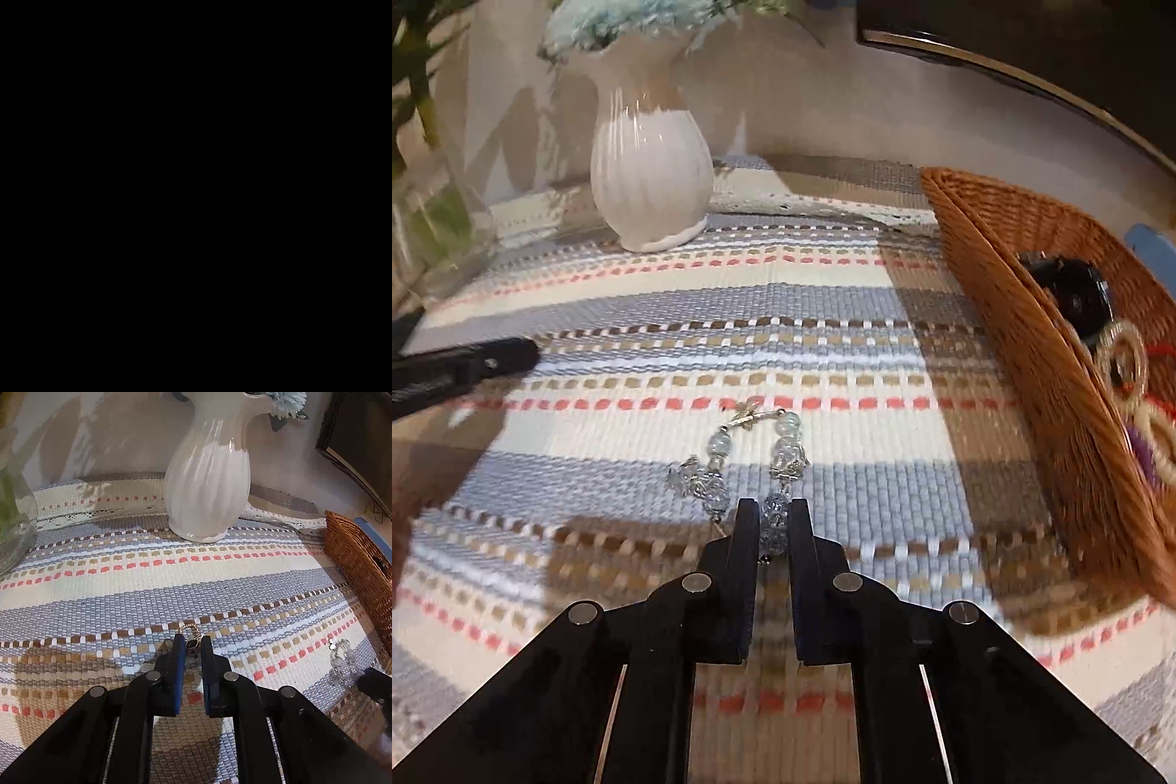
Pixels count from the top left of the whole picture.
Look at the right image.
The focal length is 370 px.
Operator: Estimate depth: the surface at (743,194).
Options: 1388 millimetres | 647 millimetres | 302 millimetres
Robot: 302 millimetres
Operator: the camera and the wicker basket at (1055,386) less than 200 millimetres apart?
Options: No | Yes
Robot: Yes
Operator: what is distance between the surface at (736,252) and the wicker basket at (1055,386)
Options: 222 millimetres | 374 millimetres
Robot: 222 millimetres
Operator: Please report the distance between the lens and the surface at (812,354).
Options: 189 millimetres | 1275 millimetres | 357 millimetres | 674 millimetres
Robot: 189 millimetres
